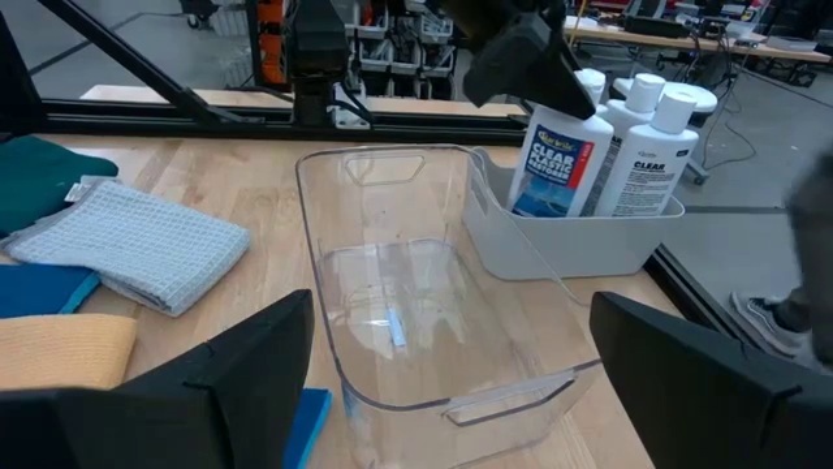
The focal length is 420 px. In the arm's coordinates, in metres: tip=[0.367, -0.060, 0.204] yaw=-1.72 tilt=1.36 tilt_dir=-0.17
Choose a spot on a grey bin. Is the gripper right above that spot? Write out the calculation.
Grey bin: pixel (572, 235)
Spot straight below the gripper: below the picture
Error right in the picture ≈ 0.145 m
Error up in the picture ≈ 0.251 m
Picture right, in the arm's axes = (cos(yaw), sin(yaw)) = (cos(-1.72), sin(-1.72)) = (-0.149, -0.989)
Picture up, in the arm's axes = (-sin(yaw), cos(yaw)) = (0.989, -0.149)
Move = error right × picture right + error up × picture up = 0.145 × (-0.149, -0.989) + 0.251 × (0.989, -0.149) = (0.227, -0.181) m
New position = tip + move = (0.367, -0.060) + (0.227, -0.181) = (0.594, -0.241) m
Length of the move = √(0.227² + (-0.181)²) = 0.290 m
Lined up (within 0.02 m)? 0.290 ≥ 0.02, so no
